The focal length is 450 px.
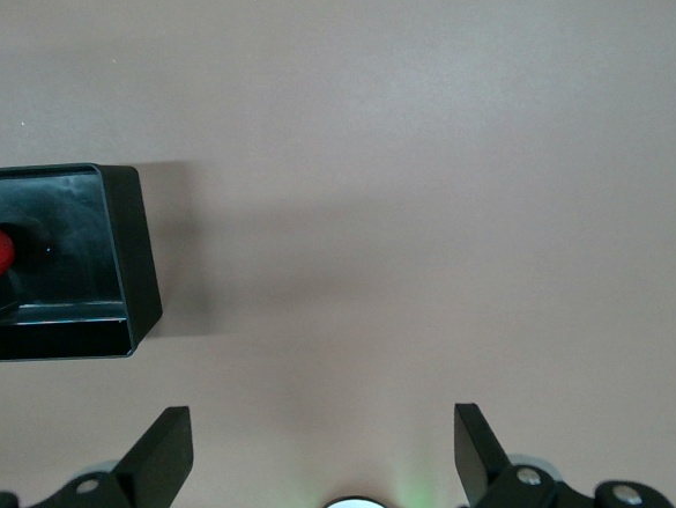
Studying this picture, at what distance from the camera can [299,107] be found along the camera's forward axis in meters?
0.58

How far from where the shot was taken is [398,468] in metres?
0.70

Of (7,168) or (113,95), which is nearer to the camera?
(7,168)

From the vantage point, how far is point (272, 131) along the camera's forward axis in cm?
58.7

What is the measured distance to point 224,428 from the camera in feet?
2.32

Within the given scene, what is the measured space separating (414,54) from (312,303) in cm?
35.7

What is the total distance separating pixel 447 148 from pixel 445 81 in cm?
8.3

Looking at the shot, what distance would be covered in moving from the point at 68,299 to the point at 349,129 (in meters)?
0.48

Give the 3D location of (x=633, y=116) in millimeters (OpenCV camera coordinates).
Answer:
(373, -174, 545)

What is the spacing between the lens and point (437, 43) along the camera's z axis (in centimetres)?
54.4

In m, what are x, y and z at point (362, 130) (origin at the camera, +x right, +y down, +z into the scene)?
(0.032, -0.160, 0.577)

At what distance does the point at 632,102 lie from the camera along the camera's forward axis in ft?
1.78

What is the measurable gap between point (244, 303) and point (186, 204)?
0.16 meters

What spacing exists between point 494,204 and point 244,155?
1.109 feet

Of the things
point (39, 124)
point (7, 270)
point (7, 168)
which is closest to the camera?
point (7, 168)

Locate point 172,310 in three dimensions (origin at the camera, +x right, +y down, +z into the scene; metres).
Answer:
(-0.242, 0.083, 0.663)

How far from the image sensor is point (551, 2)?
52.2cm

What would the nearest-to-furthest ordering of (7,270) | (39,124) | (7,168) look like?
(7,168) → (39,124) → (7,270)

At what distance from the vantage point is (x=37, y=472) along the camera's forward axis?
0.76 m

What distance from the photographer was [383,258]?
2.025 ft

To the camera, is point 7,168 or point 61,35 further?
point 61,35

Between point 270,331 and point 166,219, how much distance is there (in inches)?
8.50

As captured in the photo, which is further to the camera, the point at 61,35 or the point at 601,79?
the point at 61,35
